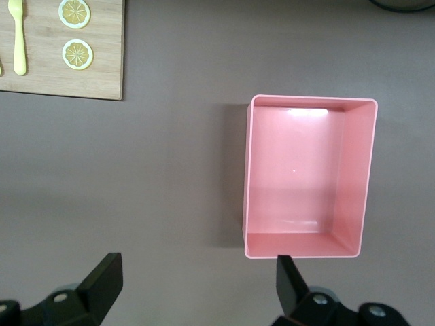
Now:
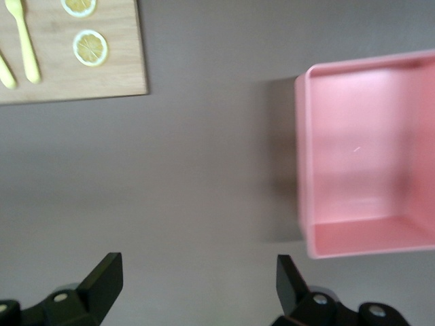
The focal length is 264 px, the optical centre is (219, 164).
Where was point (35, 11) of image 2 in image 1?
[33, 16]
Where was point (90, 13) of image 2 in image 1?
[82, 26]
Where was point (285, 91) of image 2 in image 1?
[239, 115]
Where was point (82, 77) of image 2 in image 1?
[65, 77]
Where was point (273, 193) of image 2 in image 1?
[220, 201]
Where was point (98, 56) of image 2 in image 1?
[83, 61]
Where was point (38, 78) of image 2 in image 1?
[24, 71]
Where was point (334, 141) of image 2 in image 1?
[275, 162]
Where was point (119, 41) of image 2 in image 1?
[103, 53]
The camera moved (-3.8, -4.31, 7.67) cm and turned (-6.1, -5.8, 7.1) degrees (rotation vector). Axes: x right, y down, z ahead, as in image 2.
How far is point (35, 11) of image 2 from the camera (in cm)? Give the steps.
Match in image 1: (33, 16)
Lens distortion: small
With the camera's turn undone = (33, 16) rotated by (6.1, 5.8, -7.1) degrees = (43, 12)
Disparity in x = 43 − 35 = 8 px, too small to triangulate
Depth by eye ≈ 43.9 cm
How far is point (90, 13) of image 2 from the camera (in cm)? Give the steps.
Match in image 1: (82, 26)
Lens distortion: small
With the camera's turn undone = (82, 26) rotated by (6.1, 5.8, -7.1) degrees = (90, 13)
Disparity in x = 90 − 90 = 0 px, too small to triangulate
Depth by eye ≈ 43.8 cm
